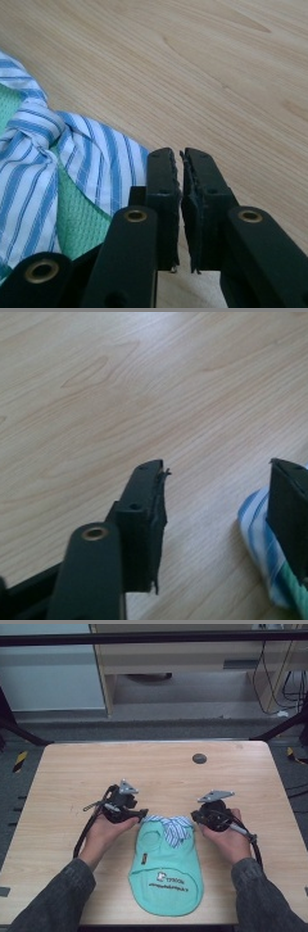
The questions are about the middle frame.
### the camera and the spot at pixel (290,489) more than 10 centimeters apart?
no

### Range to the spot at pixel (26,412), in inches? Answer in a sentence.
The camera sees the spot at pixel (26,412) at a depth of 7.4 inches.

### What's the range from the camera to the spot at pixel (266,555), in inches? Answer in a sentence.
Measured from the camera, the spot at pixel (266,555) is 4.2 inches away.

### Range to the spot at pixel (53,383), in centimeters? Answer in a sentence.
In this image, the depth of the spot at pixel (53,383) is roughly 19.6 centimeters.

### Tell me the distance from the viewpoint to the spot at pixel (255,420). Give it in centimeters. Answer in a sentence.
The estimated depth of the spot at pixel (255,420) from the camera is 17.1 centimeters.

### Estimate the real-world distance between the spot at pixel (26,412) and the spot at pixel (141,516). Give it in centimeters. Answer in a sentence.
Measured point to point, the spot at pixel (26,412) and the spot at pixel (141,516) are 14.1 centimeters apart.

